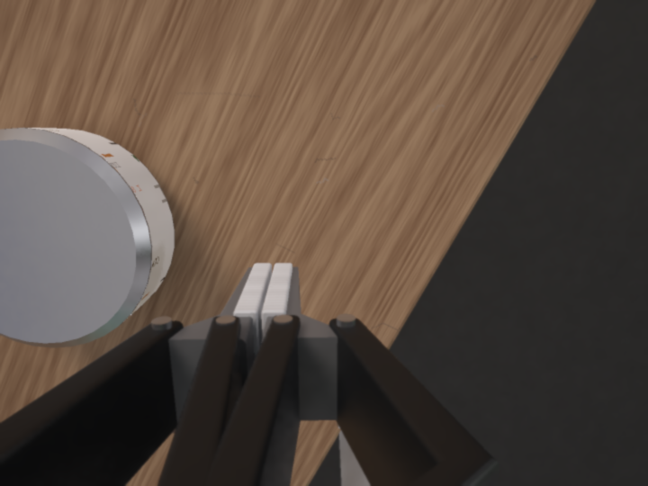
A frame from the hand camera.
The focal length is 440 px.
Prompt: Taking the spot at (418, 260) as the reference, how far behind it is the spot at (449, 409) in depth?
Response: 81.8 cm

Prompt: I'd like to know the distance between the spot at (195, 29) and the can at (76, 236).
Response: 9.3 cm

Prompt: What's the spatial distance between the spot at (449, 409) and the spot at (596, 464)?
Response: 39.1 cm

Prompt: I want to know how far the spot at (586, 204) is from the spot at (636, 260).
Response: 17.2 cm

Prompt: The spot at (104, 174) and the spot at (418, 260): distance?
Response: 13.2 cm

